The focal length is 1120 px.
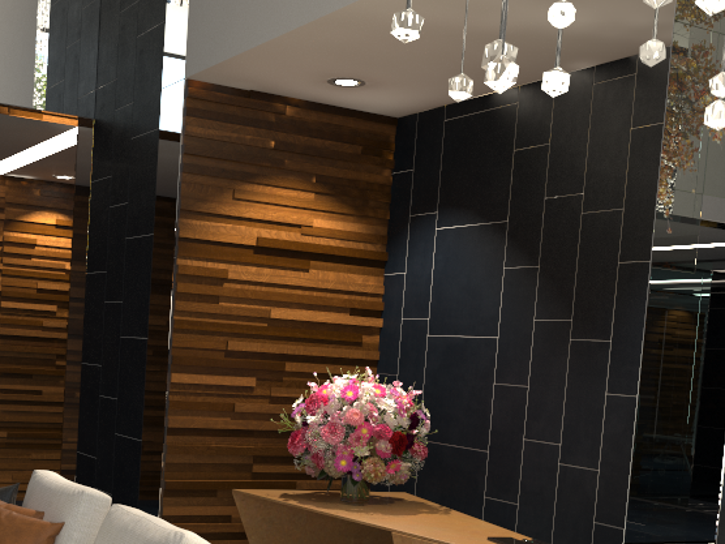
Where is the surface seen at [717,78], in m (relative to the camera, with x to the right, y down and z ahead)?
(0.52, -0.28, 1.78)

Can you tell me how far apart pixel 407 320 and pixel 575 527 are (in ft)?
5.54

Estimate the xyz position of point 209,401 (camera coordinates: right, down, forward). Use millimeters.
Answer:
(-808, 677, 5883)

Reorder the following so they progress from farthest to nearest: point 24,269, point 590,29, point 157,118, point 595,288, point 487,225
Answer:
point 24,269 → point 157,118 → point 487,225 → point 595,288 → point 590,29

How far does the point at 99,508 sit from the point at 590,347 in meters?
2.26

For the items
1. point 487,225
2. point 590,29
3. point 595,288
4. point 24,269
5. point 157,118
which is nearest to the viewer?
point 590,29

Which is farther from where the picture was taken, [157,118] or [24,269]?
[24,269]

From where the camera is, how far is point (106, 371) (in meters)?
6.54

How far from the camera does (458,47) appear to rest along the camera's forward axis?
510cm

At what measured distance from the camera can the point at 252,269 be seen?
238 inches

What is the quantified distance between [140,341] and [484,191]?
199 cm

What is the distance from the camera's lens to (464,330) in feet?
19.1

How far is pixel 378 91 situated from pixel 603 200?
1416 millimetres

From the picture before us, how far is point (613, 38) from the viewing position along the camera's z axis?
192 inches

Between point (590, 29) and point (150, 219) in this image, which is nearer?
point (590, 29)

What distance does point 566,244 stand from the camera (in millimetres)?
5287

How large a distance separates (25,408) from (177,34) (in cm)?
474

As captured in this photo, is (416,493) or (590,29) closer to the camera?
(590,29)

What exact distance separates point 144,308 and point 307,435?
52.4 inches

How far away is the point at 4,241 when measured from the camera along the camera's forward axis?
9.58 metres

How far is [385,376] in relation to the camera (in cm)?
639

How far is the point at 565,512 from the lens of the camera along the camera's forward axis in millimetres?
5071

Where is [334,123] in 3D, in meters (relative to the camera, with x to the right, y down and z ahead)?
(-0.16, -0.79, 6.34)
